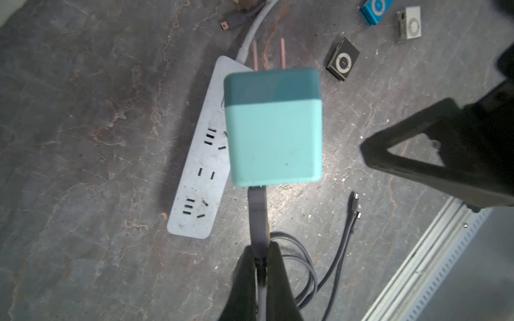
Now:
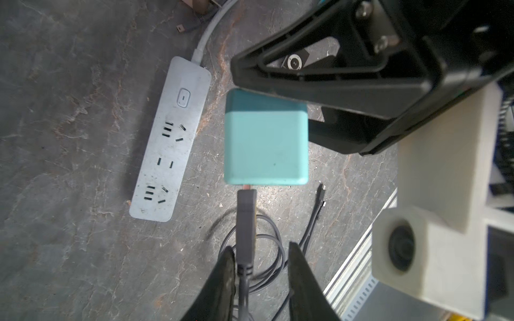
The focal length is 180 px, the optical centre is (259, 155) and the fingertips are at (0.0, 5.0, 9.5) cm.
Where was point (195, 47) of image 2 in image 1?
[240, 46]
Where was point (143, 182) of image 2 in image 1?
[183, 195]
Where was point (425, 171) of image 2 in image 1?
out of view
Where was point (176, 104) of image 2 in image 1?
[220, 108]
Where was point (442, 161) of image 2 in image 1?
out of view
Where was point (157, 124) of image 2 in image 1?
[199, 130]
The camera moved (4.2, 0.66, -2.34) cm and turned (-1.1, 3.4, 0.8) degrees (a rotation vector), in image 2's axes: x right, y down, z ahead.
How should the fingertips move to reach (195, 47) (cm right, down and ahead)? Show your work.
Same point in image 1: (240, 46)
Lens distortion: small
Without the rotation = (240, 46) rotated by (1.1, -3.4, -0.8) degrees = (227, 41)
Parallax in x = 227 - 195 = 32 px
Pixels from centre = 227 - 259 = -32 px
Depth = (focal length * move right - pixels from centre * move ahead) / parallax = (180 * 4.2 - (-32) * (-2.34)) / 32 = (756 - 74.88) / 32 = 681.12 / 32 = 21.3 cm
Right of the camera: about -7.6 cm
Down from the camera: about -12.0 cm
Offset = (right, down, depth) - fingertips = (-7.6, -12.0, 21.3) - (0.0, 5.0, 9.5) = (-7.6, -17.0, 11.8) cm
Between the fingers? no
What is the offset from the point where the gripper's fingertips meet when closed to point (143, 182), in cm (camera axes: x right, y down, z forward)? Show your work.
Same point in image 1: (183, 195)
Lens distortion: small
Without the rotation = (183, 195) rotated by (1.1, -3.4, -0.8) degrees = (171, 194)
Parallax in x = 171 - 143 = 28 px
Pixels from centre = 171 - 259 = -88 px
Depth = (focal length * move right - pixels from centre * move ahead) / parallax = (180 * 4.2 - (-88) * (-2.34)) / 28 = (756 - 205.92) / 28 = 550.08 / 28 = 19.6 cm
Right of the camera: about -12.7 cm
Down from the camera: about 2.8 cm
Offset = (right, down, depth) - fingertips = (-12.7, 2.8, 19.6) - (0.0, 5.0, 9.5) = (-12.7, -2.2, 10.1) cm
Between the fingers? no
